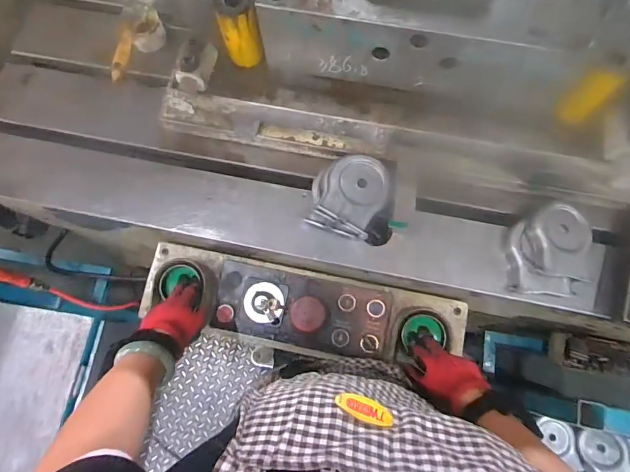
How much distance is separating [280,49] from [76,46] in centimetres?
56.7

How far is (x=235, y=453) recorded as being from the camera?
10.28 inches

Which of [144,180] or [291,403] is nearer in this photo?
[291,403]

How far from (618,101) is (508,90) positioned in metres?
0.130

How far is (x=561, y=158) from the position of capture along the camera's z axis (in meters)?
0.575

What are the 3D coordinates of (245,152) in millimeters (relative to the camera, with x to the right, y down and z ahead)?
(-127, -153, 745)

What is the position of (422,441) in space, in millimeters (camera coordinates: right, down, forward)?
(79, 151, 298)

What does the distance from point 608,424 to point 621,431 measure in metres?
0.027

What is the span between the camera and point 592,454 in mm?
889

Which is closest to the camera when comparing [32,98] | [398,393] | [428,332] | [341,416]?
[341,416]

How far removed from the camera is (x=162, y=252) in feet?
2.413

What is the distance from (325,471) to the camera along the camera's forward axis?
259 mm

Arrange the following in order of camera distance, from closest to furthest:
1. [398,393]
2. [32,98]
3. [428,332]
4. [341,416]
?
[341,416] < [398,393] < [428,332] < [32,98]

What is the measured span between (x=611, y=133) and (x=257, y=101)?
1.584 feet

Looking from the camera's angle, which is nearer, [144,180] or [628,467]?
[144,180]

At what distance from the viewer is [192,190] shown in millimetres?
694

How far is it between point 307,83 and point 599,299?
1.811 ft

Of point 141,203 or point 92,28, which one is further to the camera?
point 92,28

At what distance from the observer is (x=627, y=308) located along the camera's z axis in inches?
23.00

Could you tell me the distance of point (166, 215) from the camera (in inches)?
27.08

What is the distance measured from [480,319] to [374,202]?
0.634 m

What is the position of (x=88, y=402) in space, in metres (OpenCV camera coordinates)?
(-0.233, 0.171, 0.418)

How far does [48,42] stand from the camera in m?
0.816
